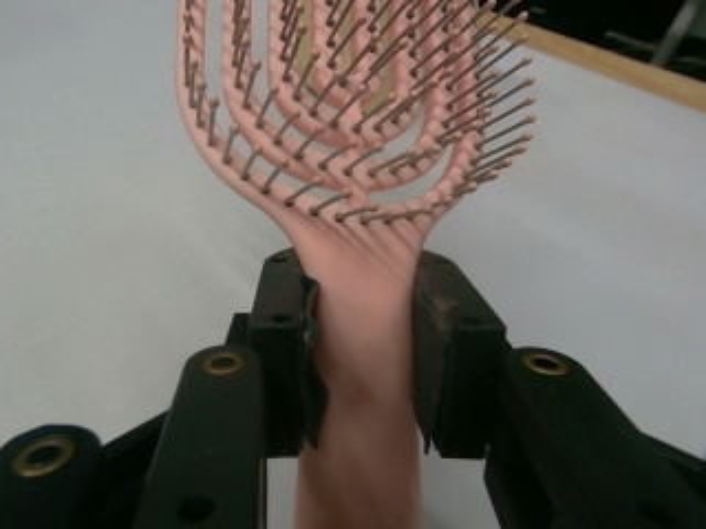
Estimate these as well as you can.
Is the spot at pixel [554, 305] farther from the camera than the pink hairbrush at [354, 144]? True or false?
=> True
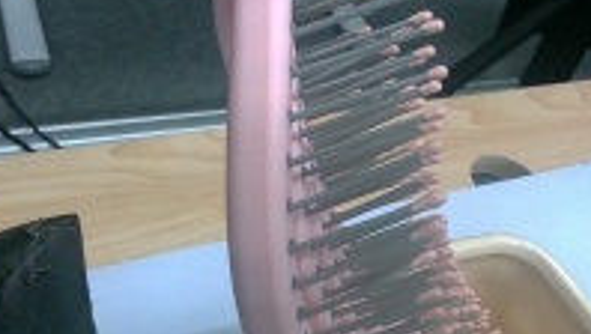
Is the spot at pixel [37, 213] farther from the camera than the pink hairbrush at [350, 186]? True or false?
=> True
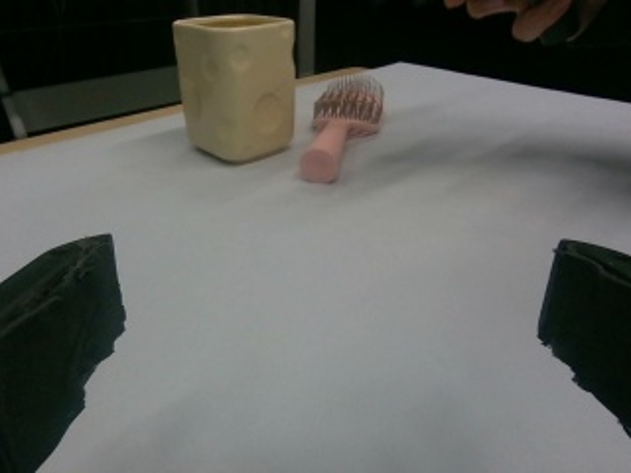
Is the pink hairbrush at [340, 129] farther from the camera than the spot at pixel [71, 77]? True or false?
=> False
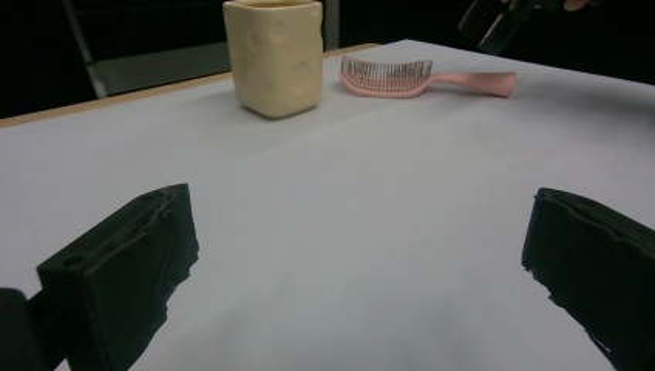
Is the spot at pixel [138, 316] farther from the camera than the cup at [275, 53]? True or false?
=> False
